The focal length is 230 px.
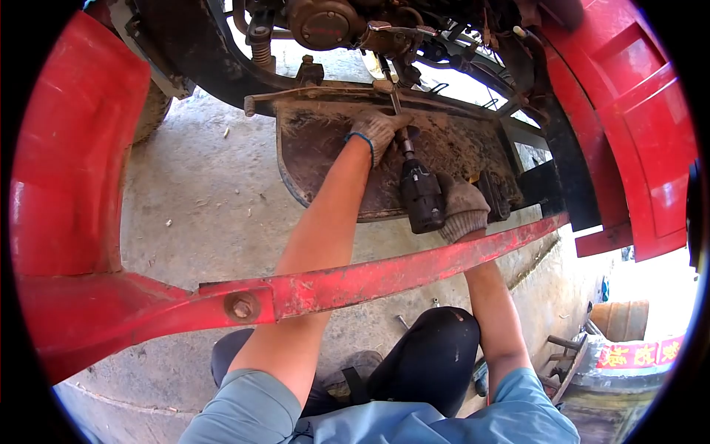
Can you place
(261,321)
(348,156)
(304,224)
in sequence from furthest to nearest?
1. (348,156)
2. (304,224)
3. (261,321)

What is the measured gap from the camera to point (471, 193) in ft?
1.18

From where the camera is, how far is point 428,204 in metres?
0.35

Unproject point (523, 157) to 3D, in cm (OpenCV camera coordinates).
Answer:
(110.4, -39.6, 118.9)

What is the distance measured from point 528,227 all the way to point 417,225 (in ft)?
0.59

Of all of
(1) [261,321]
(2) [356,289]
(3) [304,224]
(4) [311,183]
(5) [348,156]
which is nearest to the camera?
(1) [261,321]

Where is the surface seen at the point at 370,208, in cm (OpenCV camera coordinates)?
(2.2, -1.4, 40.1)

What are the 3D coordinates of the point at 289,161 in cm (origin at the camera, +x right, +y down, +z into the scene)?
(-11.9, -9.8, 37.9)

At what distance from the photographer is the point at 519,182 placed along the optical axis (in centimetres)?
54.9

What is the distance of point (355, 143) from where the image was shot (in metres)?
0.34

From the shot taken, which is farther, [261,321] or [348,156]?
[348,156]

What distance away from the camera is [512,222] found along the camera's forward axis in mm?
1001

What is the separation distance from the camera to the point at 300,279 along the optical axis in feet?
0.44

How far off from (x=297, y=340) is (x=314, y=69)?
1.425ft

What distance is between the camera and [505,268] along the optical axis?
938 millimetres

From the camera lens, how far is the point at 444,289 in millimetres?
781

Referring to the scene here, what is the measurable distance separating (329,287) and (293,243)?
0.16m

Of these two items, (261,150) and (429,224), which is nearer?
(429,224)

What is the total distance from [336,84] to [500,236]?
424 mm

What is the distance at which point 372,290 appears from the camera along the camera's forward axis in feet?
0.51

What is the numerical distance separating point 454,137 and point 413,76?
0.613ft

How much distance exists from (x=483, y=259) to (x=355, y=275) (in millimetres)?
144

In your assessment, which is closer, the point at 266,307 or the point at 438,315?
the point at 266,307
